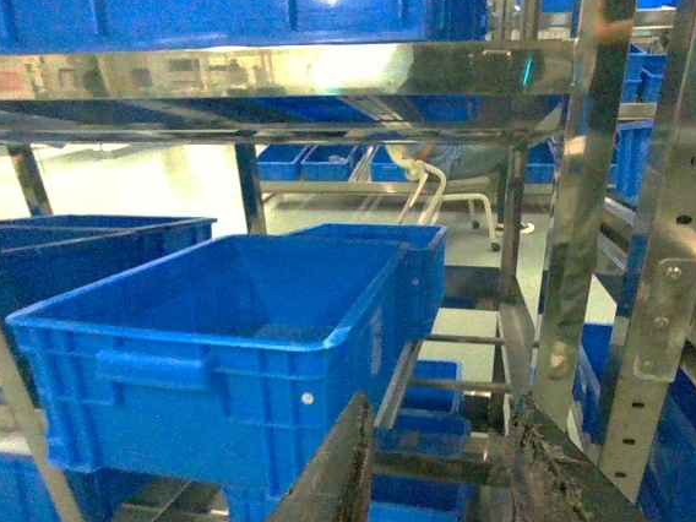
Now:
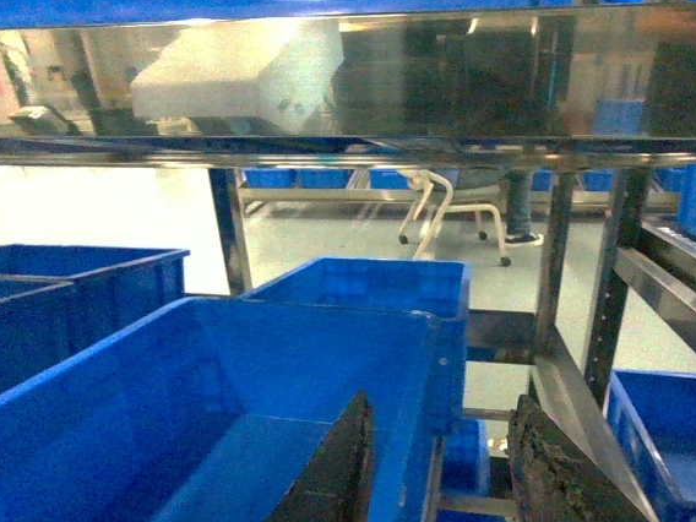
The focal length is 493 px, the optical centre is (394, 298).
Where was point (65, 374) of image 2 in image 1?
[158, 266]
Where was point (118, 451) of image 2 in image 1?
[185, 330]
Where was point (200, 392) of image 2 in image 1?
[236, 306]
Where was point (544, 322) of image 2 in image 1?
[507, 274]
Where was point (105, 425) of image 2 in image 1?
[179, 309]
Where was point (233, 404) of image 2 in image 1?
[260, 316]
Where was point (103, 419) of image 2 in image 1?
[177, 304]
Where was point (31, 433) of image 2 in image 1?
[141, 298]
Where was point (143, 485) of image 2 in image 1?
hidden
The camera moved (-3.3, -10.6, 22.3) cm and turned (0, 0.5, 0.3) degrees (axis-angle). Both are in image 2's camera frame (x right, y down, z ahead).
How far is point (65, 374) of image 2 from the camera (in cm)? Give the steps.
Match in image 1: (158, 266)
Lens distortion: small
With the camera's turn undone = (158, 266) rotated by (0, -0.5, -0.3) degrees = (153, 267)
Parallax in y = 267 - 374 = -107 px
Pixels from centre = 267 - 298 = -31 px
Depth = (focal length · move down - pixels from centre · move ahead) / parallax = (493 · (-10.6) - (-31) · 22.3) / (-107) = (-5225.8 - (-691.3)) / (-107) = -4534.5 / (-107) = 42.4 cm
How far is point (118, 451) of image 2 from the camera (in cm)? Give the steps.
Match in image 1: (185, 330)
Lens distortion: small
With the camera's turn undone = (185, 330) rotated by (0, -0.5, -0.3) degrees = (180, 331)
Parallax in y = 331 - 451 = -120 px
Pixels from centre = 331 - 298 = 33 px
Depth = (focal length · move down - pixels from centre · move ahead) / parallax = (493 · (-10.6) - 33 · 22.3) / (-120) = (-5225.8 - 735.9) / (-120) = -5961.7 / (-120) = 49.7 cm
